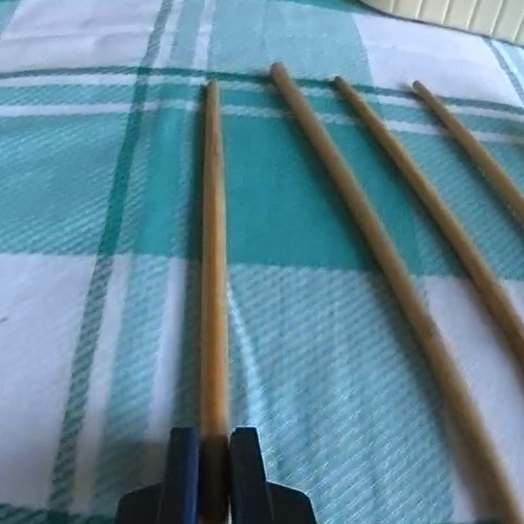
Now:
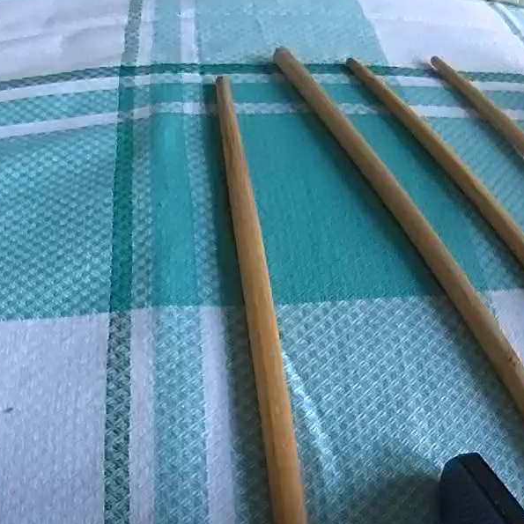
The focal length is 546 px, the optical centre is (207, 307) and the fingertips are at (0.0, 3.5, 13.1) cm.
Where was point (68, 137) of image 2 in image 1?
[86, 120]
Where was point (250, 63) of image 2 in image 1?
[250, 74]
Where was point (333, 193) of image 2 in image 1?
[299, 184]
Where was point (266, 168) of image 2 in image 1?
[245, 159]
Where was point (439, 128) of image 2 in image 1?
[406, 141]
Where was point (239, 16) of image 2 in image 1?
[249, 34]
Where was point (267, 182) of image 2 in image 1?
[243, 170]
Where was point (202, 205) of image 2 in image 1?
[186, 183]
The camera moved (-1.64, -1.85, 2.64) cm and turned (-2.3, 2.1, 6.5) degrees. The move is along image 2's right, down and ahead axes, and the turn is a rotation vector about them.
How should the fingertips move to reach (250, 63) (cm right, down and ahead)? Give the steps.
Match in image 1: (250, 74)
Lens distortion: large, but it has little effect on this depth
Corrected for the turn = (250, 74) rotated by (2.3, -2.1, -6.5) degrees = (202, 46)
Disparity in x = 202 - 250 = -48 px
Pixels from centre = 202 - 207 = -5 px
Depth = (focal length * move right - pixels from centre * move ahead) / disparity = (546 * (-1.64) - (-5) * 2.64) / (-48) = (-895.44 - (-13.2)) / (-48) = -882.24 / (-48) = 18.4 cm
Right of the camera: about 1.6 cm
Down from the camera: about -8.9 cm
Offset = (right, down, depth) - fingertips = (1.6, -8.9, 18.4) - (0.0, 3.5, 13.1) = (1.6, -12.4, 5.3) cm
Is that point where the fingertips would close? no
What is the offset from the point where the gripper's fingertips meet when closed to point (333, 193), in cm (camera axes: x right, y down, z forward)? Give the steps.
Match in image 1: (299, 184)
Lens distortion: small
Corrected for the turn = (299, 184) rotated by (2.3, -2.1, -6.5) degrees = (264, 153)
Disparity in x = 264 - 333 = -69 px
Pixels from centre = 264 - 207 = 57 px
Depth = (focal length * move right - pixels from centre * move ahead) / disparity = (546 * (-1.64) - 57 * 2.64) / (-69) = (-895.44 - 150.48) / (-69) = -1045.92 / (-69) = 15.2 cm
Right of the camera: about 3.6 cm
Down from the camera: about -3.3 cm
Offset = (right, down, depth) - fingertips = (3.6, -3.3, 15.2) - (0.0, 3.5, 13.1) = (3.6, -6.8, 2.1) cm
Is that point where the fingertips would close? no
